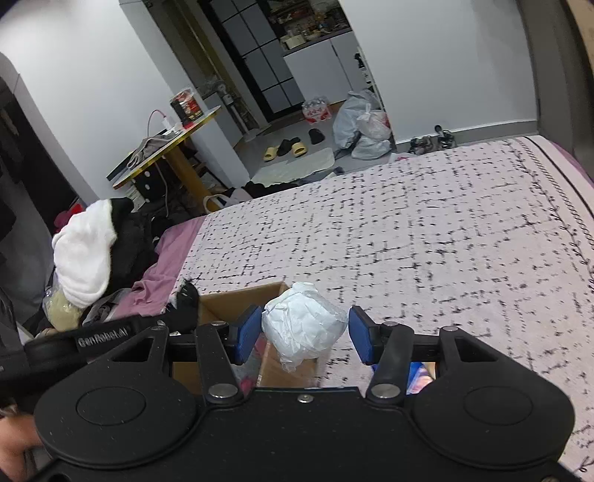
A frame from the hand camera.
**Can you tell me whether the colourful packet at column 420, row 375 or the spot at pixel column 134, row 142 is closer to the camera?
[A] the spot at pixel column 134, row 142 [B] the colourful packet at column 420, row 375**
B

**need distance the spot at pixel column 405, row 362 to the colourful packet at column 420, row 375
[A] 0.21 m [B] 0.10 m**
A

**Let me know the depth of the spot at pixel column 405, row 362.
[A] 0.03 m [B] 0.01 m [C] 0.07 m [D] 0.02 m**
C

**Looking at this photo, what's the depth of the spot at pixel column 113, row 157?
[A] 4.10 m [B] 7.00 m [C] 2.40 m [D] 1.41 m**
D

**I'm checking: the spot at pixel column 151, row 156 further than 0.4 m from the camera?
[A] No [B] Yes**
B

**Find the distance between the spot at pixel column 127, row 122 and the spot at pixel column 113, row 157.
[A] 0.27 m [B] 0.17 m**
A

